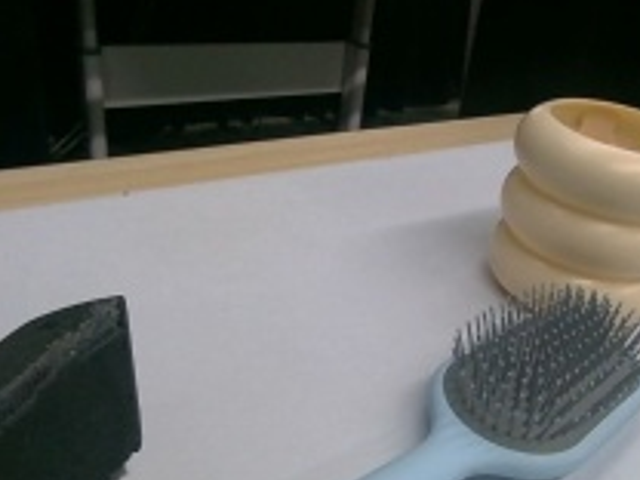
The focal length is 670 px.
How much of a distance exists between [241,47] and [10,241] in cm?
154.4

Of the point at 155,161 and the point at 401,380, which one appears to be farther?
the point at 155,161

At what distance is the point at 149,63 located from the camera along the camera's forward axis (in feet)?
5.685

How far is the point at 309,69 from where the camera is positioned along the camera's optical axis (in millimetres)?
1962

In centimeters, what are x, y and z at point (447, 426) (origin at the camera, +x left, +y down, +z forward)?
(-4.9, 7.1, 24.6)

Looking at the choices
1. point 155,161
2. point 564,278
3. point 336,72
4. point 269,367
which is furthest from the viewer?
point 336,72

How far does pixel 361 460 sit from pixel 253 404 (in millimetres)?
52

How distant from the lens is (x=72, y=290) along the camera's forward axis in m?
0.336

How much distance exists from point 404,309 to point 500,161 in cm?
23.8

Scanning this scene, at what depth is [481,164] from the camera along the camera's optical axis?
524 mm

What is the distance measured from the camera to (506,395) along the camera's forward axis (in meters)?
0.255

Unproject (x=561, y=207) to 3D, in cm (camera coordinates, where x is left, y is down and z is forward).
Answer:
(-11.9, -1.6, 31.8)

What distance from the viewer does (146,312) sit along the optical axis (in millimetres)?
325

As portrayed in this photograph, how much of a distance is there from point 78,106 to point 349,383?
156.2cm

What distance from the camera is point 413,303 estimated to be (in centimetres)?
35.1

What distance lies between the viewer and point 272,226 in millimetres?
407

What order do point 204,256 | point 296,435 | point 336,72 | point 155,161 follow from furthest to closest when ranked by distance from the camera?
1. point 336,72
2. point 155,161
3. point 204,256
4. point 296,435

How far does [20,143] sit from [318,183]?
1.166m

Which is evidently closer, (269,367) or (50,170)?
(269,367)

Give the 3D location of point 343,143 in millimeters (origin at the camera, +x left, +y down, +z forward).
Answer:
(-22, -84, 592)

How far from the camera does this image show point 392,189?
0.470 metres

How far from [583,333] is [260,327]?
0.151m

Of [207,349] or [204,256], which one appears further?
[204,256]
